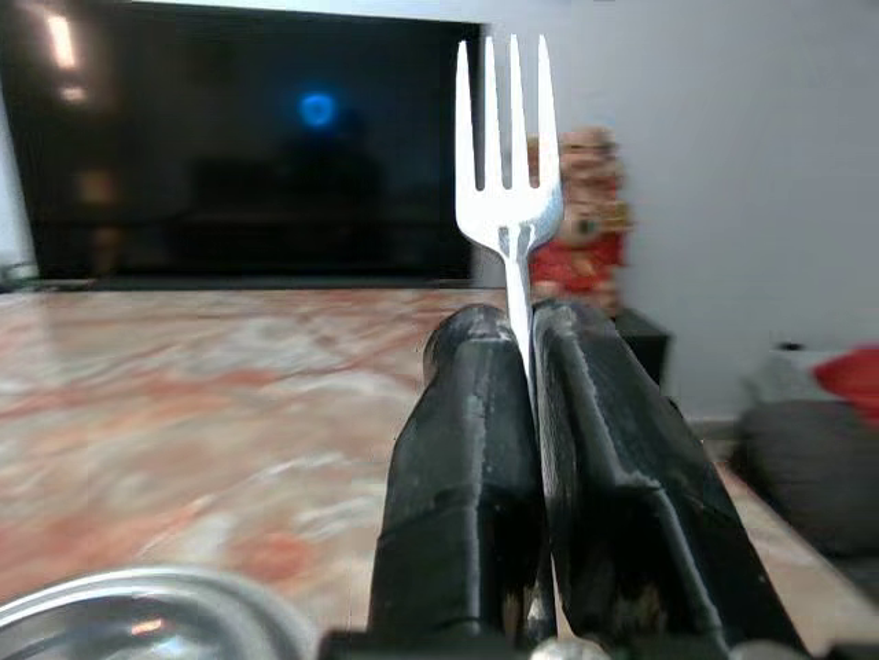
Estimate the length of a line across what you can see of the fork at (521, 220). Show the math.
True size ≈ 2.2 cm
Opposite edges: (458, 221), (559, 220)
Apparent size = √((559 - 458)² + (221 - 220)²) = 101 px
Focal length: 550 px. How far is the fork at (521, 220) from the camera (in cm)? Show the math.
Distance from the camera = focal length × true size / apparent size = 550 × 2.2 / 101 = 12.0 cm
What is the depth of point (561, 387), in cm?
7.4
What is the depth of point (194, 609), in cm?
24.9
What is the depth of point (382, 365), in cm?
62.7
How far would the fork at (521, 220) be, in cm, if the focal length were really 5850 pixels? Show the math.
Distance from the camera = focal length × true size / apparent size = 5850 × 2.2 / 101 = 127.4 cm
